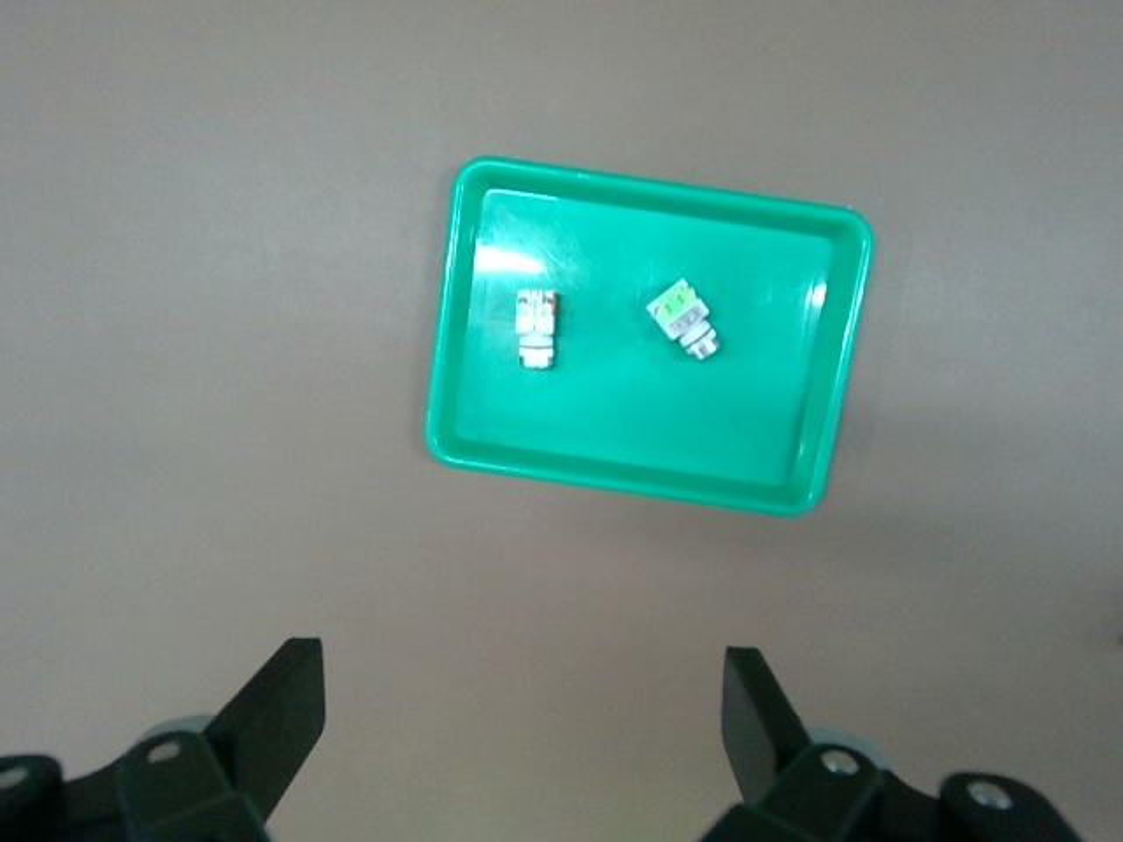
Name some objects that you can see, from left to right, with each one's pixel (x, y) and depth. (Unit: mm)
- white plastic connector: [536, 309]; 539 mm
- green plastic tray: [622, 407]; 587 mm
- white plastic connector: [678, 311]; 543 mm

